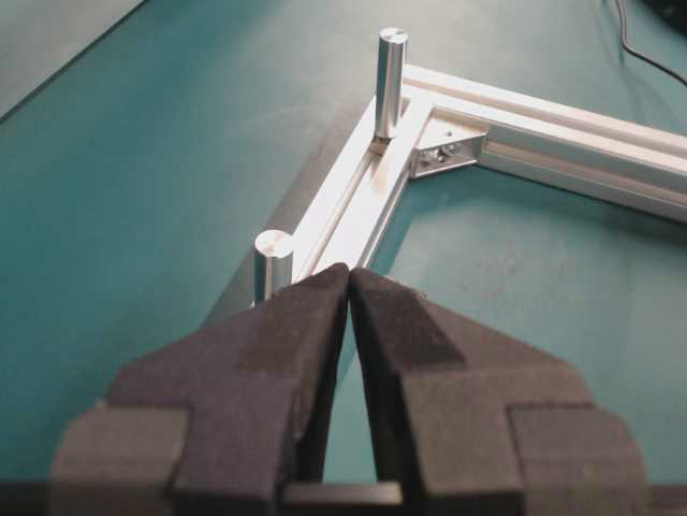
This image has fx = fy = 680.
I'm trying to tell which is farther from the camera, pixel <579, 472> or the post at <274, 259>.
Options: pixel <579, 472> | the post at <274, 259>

the post at <274, 259>

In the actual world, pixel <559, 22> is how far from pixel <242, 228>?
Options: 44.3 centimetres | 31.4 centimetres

31.4 centimetres

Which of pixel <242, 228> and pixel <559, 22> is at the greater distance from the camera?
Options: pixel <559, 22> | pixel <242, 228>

pixel <559, 22>

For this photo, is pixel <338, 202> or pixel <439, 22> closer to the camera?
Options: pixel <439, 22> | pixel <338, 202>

pixel <338, 202>

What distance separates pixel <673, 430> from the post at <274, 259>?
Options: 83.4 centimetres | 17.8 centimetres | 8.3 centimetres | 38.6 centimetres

17.8 centimetres

